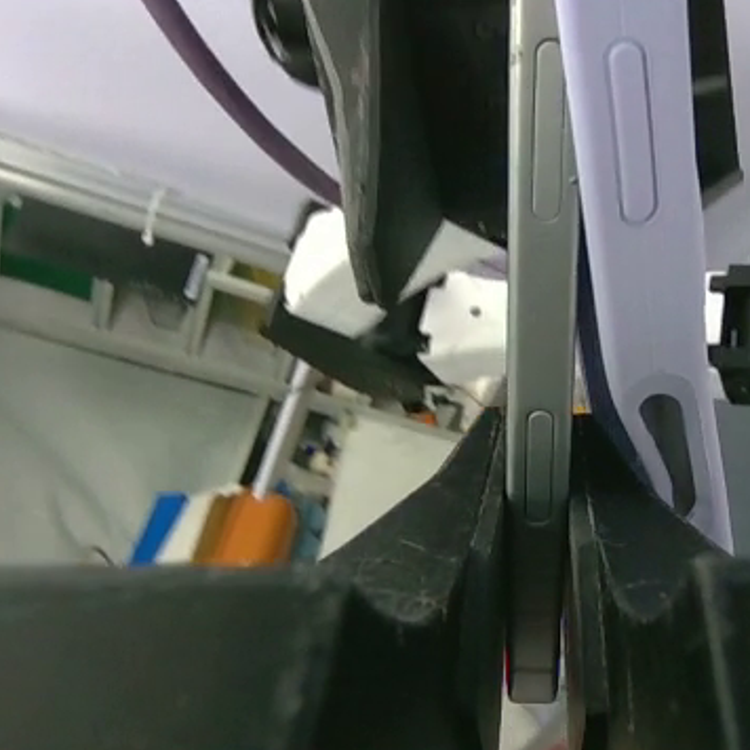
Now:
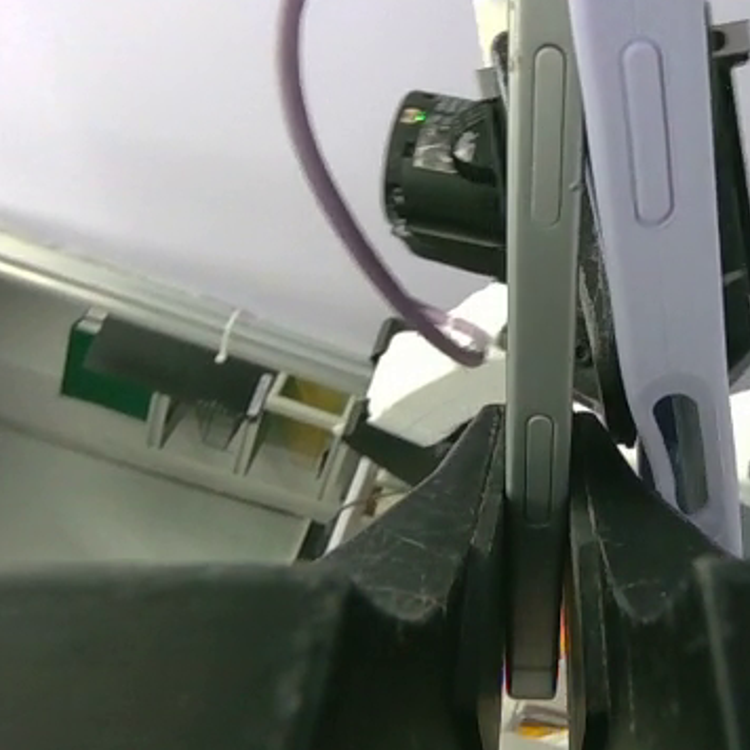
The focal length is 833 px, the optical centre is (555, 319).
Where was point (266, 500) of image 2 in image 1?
[223, 379]
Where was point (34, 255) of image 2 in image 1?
out of view
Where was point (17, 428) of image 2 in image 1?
out of view
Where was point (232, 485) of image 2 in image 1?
[186, 365]
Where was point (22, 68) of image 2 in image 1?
out of view
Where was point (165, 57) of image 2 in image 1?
out of view
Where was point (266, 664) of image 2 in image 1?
on the gripper
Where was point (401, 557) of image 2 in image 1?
on the gripper
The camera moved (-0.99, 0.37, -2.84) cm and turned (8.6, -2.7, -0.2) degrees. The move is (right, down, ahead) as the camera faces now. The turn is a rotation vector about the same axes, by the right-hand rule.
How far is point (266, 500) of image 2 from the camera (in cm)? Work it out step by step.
In image 1: (223, 379)
Lens distortion: small
Corrected for the turn = (223, 379) rotated by (-8.6, 2.7, 0.2) degrees = (261, 504)
Shift in x = 261 - 266 = -5 px, too small to triangulate
Estimated depth: about 311.1 cm
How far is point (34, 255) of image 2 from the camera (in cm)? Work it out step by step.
In image 1: out of view, so can't triangulate
Estimated depth: about 75.8 cm
